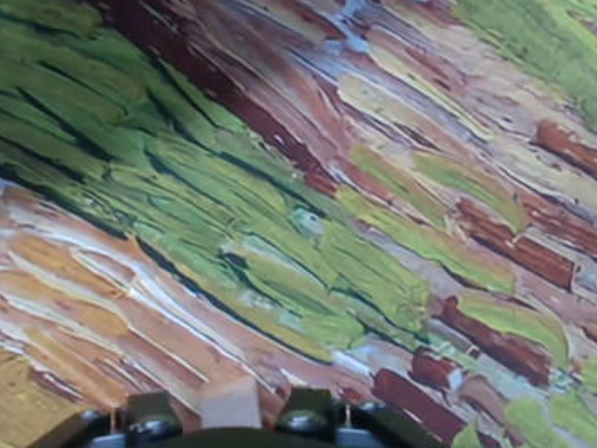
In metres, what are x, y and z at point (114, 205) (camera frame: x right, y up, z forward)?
(-0.066, 0.007, 0.268)

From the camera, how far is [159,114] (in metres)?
0.268

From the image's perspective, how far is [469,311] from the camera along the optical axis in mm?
277

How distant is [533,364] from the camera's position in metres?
0.279

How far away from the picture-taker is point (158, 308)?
0.270 meters

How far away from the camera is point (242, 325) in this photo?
0.272 m

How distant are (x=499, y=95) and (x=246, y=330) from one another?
0.123 meters

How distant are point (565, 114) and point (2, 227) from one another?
0.204 meters

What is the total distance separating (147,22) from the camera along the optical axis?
26.5 centimetres

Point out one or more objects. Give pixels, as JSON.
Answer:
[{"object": "tiny pale tan block", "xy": [230, 401]}]

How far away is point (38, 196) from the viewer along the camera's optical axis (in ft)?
0.871

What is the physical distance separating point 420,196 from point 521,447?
0.095m

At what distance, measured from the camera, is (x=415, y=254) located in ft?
0.903

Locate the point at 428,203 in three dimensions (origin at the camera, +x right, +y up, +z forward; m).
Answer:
(0.046, 0.007, 0.275)

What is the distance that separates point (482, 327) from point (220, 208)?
0.102 metres
